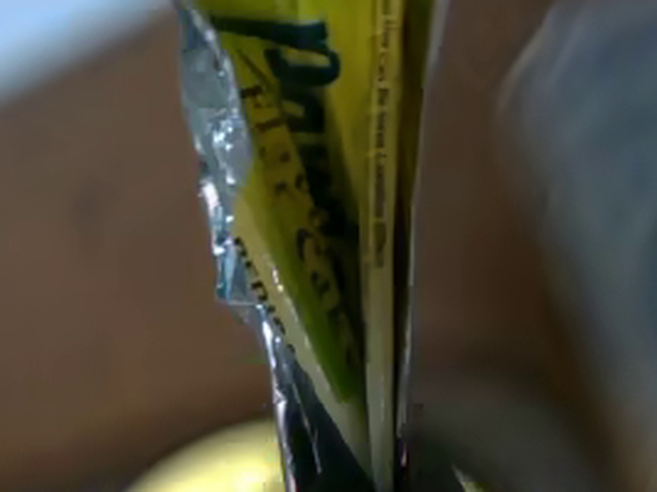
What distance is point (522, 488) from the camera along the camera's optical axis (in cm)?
25.7

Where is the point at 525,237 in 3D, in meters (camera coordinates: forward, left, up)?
(0.288, -0.072, 0.003)

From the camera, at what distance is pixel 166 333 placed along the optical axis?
0.333m

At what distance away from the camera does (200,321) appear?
1.079 ft

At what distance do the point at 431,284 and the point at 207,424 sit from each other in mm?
99

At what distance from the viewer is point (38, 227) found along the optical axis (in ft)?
1.245

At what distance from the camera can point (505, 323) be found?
10.95 inches

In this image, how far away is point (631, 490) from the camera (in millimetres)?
244

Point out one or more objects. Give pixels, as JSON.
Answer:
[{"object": "wrapper", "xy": [311, 143]}]

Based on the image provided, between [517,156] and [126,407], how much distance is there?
0.602 ft

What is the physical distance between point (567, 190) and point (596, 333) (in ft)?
0.179

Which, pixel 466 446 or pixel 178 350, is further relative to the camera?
pixel 178 350

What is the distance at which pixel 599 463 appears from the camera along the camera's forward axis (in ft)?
0.820

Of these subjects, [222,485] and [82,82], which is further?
[82,82]

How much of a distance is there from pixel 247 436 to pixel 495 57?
0.177 m

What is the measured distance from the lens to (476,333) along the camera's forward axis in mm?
281

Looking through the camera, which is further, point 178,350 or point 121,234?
point 121,234

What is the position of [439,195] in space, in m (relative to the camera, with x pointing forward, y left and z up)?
(0.308, -0.043, 0.020)
